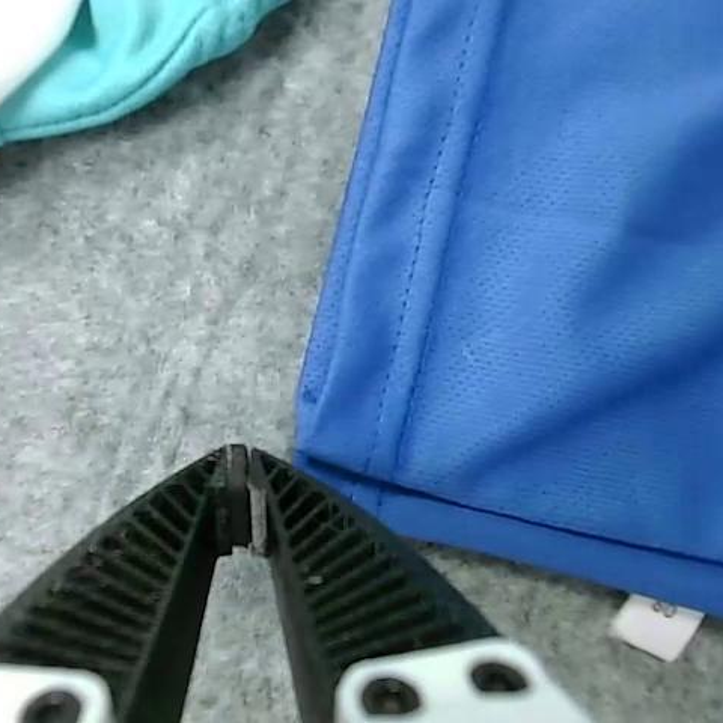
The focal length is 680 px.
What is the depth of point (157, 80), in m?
0.131
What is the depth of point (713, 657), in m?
0.134
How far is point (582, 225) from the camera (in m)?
0.129
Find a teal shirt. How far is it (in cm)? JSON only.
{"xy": [143, 62], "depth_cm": 13.0}
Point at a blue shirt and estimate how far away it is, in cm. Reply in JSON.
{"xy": [564, 271], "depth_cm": 12.9}
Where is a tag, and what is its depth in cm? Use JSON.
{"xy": [657, 621], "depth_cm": 13.4}
